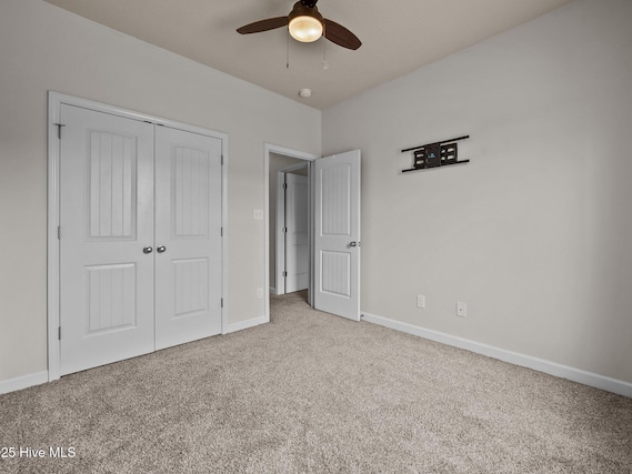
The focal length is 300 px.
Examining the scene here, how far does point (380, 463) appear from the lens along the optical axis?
55.3 inches

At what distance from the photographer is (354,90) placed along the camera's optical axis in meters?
3.59

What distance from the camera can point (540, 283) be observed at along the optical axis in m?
2.30

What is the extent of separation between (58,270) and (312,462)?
2.26m

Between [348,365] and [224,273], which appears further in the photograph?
[224,273]

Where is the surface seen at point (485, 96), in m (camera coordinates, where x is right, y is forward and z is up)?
(1.50, 2.59, 1.24)

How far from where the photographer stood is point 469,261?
2714mm

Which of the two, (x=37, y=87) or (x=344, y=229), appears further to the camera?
(x=344, y=229)

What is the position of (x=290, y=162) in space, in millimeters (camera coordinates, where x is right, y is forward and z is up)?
(-430, 5327, 1302)

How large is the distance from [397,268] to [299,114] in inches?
91.0

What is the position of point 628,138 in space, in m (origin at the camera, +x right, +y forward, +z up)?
(2.06, 1.90, 0.65)

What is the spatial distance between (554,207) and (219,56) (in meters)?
3.19

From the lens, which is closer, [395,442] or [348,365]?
[395,442]

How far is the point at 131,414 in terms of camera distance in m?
1.85

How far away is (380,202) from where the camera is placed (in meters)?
3.48

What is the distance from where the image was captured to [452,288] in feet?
9.32

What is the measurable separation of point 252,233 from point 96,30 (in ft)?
7.08

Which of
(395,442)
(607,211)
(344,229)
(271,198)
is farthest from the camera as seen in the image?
(271,198)

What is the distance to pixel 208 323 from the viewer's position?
3165mm

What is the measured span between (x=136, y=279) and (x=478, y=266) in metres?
3.02

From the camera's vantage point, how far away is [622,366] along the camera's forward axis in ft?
6.34

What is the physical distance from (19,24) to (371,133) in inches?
120

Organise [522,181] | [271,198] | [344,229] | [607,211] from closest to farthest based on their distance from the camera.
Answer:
[607,211]
[522,181]
[344,229]
[271,198]
